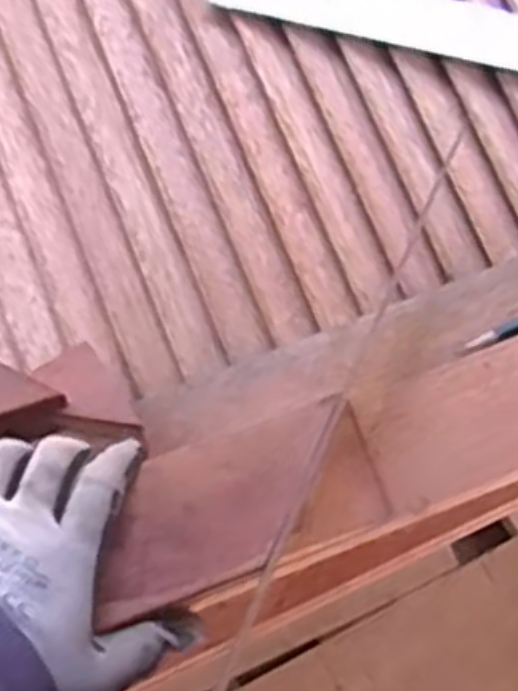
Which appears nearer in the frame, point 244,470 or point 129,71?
point 244,470

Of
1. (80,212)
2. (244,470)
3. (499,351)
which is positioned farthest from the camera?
(80,212)

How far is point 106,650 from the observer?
442 mm

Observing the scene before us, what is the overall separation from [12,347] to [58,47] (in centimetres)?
18.1

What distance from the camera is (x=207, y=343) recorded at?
0.547 meters

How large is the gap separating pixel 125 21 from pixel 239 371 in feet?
0.741

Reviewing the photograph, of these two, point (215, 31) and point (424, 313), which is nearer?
point (424, 313)

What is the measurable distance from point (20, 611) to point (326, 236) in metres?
0.262

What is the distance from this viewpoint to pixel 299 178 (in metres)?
0.577

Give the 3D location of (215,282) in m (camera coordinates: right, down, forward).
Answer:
(-0.023, -0.033, 0.558)

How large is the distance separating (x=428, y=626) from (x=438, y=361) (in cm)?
55.0

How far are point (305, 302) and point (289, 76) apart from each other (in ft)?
0.451

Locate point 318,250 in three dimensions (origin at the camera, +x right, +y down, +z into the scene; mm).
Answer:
(33, -51, 562)

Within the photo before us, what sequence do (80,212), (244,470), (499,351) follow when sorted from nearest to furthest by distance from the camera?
(244,470)
(499,351)
(80,212)

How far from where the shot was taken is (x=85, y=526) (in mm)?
443

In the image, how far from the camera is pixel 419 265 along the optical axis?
1.821 ft

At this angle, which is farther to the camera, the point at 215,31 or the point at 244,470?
the point at 215,31

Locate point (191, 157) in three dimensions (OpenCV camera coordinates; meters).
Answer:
(-0.037, -0.103, 0.581)

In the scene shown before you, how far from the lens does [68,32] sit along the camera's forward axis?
609 mm

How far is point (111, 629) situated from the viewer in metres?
0.448

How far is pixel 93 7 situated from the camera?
61.4 cm

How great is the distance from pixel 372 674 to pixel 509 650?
0.139m

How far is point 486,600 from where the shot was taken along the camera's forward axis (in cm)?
99.2
